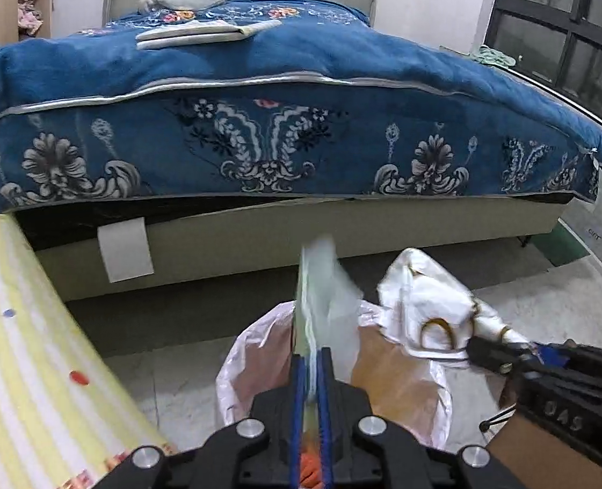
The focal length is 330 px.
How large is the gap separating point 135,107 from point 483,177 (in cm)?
64.5

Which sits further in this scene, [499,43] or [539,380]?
[499,43]

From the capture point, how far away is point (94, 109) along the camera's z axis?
31.6cm

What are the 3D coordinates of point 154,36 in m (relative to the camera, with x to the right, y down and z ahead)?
(-0.186, -0.272, 0.333)

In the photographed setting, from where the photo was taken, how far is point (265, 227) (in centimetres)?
58.1

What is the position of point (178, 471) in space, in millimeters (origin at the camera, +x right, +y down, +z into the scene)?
(-31, 54, 63)

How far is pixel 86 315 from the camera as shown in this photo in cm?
65.2

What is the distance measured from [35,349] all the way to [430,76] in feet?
1.87

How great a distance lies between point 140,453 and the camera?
2.38 inches

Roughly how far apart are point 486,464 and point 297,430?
49 millimetres

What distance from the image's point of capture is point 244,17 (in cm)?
145.9

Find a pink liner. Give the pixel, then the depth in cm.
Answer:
[230,379], 32.4 cm

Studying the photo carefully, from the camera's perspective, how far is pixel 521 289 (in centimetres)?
92.4

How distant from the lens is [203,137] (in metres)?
0.40

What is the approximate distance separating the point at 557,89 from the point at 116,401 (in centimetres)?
233.5

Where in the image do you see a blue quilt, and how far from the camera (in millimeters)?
(255, 99), 393 millimeters

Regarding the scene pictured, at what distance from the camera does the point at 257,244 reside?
1.969 feet

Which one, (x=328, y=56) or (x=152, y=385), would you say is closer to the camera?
(x=328, y=56)

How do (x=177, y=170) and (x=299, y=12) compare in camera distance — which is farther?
(x=299, y=12)

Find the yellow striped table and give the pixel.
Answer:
(14,330)
